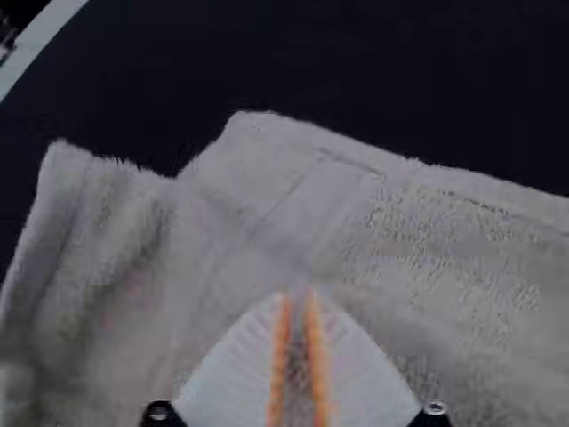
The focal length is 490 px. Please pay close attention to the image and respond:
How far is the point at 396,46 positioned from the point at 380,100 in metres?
0.037

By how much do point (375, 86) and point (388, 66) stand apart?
0.046 ft

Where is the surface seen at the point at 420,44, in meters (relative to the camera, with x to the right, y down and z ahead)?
(0.061, -0.085, 0.210)

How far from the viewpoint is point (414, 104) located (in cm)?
19.3

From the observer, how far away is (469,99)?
0.184 m

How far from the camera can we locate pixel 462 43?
20.1cm

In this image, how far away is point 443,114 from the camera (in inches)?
7.29

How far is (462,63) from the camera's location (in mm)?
195

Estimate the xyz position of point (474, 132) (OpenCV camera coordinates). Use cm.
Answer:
(7.1, -3.6, 17.6)

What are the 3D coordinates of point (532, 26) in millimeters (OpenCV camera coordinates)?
(117, -96, 191)

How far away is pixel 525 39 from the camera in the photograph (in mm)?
189

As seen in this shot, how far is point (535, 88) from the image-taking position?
17.3cm

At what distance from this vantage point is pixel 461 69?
0.193 meters

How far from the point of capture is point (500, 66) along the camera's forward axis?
18.6cm

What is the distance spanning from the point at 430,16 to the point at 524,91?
70 millimetres
